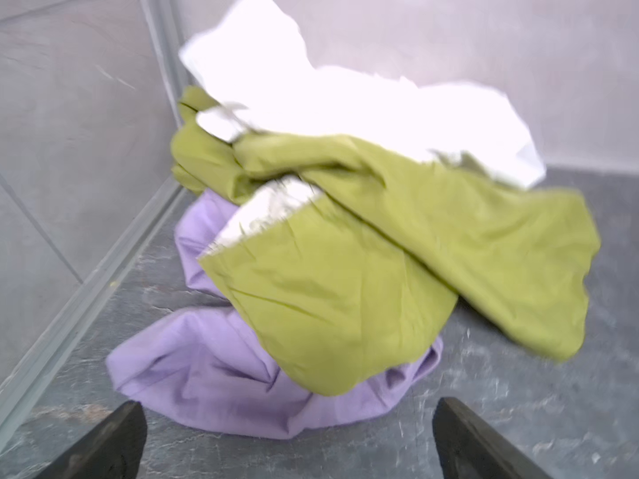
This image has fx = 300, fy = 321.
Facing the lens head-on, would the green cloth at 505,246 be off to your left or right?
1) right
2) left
2
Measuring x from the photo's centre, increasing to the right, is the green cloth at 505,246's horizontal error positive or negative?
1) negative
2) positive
2
